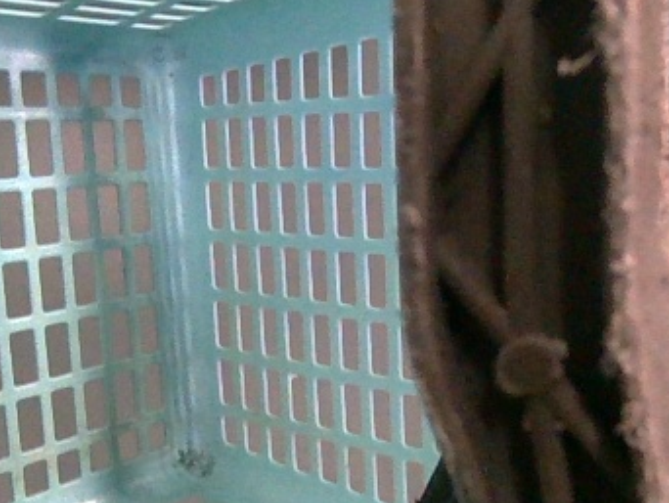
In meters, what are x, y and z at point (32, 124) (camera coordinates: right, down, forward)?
(-0.120, -0.051, 0.333)

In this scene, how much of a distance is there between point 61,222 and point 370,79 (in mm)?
148

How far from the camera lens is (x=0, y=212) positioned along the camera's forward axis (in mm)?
328

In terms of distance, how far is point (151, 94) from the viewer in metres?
0.363

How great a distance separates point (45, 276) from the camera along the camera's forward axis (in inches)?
13.51

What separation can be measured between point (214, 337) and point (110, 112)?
0.110 m

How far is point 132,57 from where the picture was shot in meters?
0.357

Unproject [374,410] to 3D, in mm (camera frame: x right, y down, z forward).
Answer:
(16, 62, 308)

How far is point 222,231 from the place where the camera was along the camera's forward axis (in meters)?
0.357

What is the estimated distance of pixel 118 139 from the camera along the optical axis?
0.358m

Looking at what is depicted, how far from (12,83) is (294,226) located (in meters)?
0.123

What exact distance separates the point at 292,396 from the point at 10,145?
15.1cm

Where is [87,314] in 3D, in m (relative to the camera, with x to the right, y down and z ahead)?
(-0.106, 0.027, 0.356)

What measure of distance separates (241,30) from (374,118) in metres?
0.075

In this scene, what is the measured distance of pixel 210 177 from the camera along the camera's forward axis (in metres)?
0.357

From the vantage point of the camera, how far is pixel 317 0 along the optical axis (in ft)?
0.969

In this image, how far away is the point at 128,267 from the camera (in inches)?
14.47

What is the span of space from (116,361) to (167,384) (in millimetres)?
29
